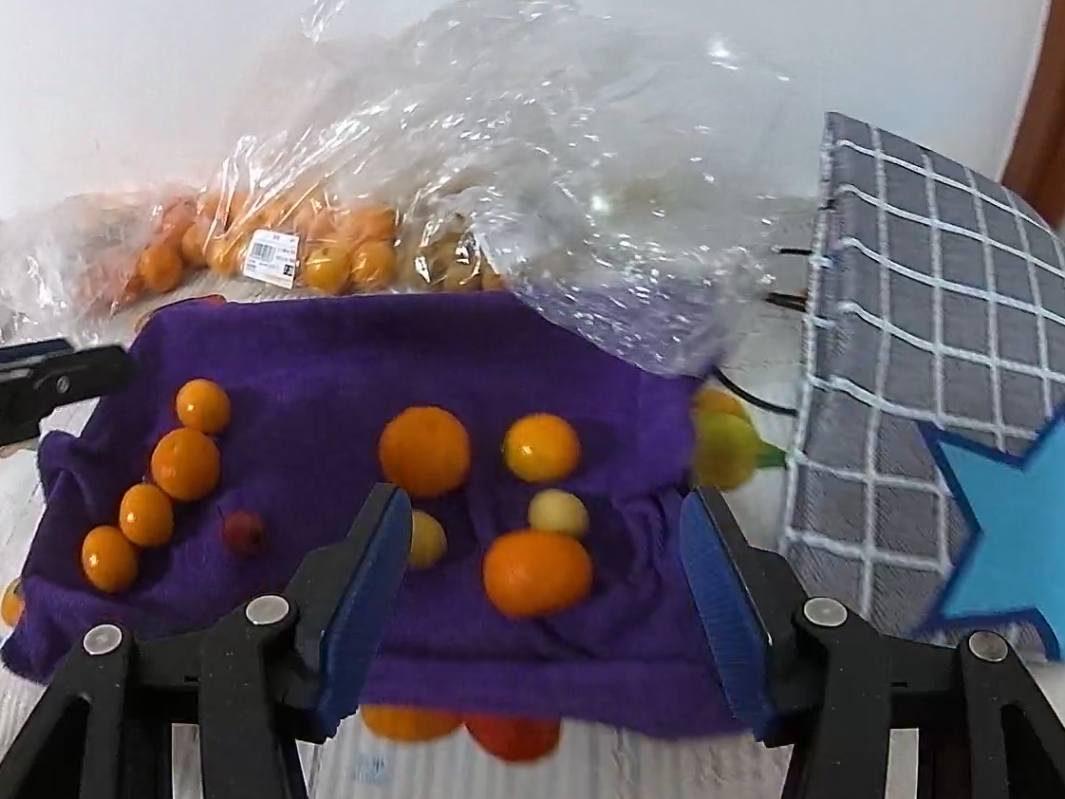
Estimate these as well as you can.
Q1. To drag the tangerine at pixel column 183, row 462 toward the middle of the image, which side of it do you hold, left or right?
A1. right

Q2. To bring the yellowish fruit at pixel column 552, row 509 toward the tangerine at pixel column 183, row 462, should the gripper drag it rightward in the image?
A2. no

